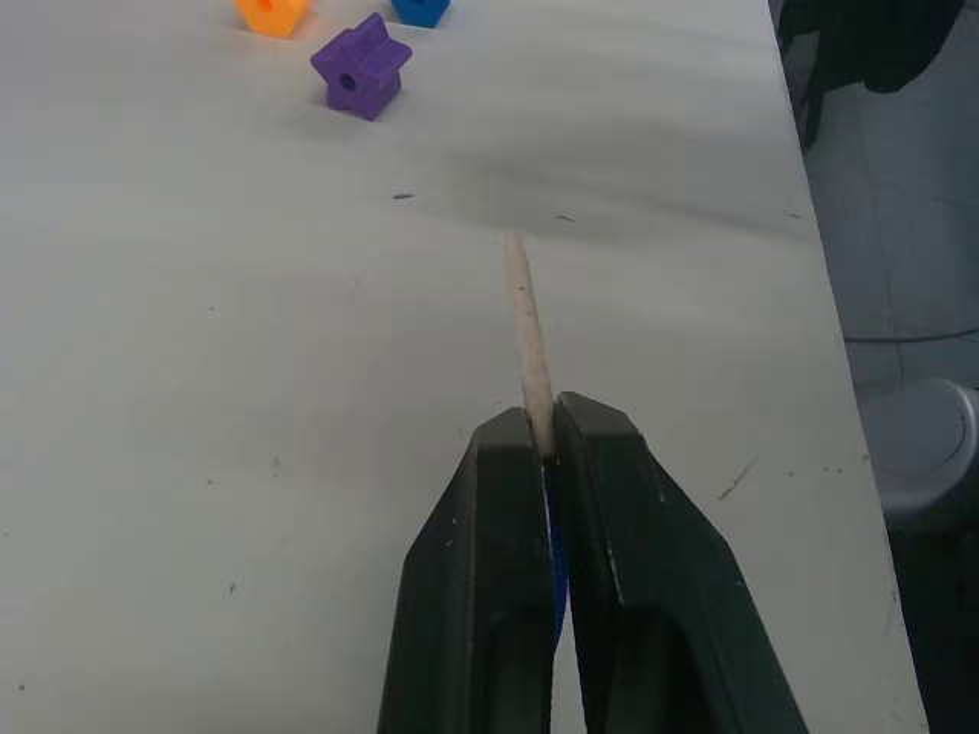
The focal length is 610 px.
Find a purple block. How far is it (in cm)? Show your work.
Location: (361, 68)
Opposite edges: (326, 103), (395, 40)
Apparent size = √((395 - 326)² + (103 - 40)²) = 93 px
Real size ≈ 3.9 cm
Distance from the camera = focal length × real size / apparent size = 610 × 3.9 / 93 = 25.6 cm
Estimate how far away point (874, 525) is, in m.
0.168
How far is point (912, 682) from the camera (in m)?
0.145
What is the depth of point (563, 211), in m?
0.233
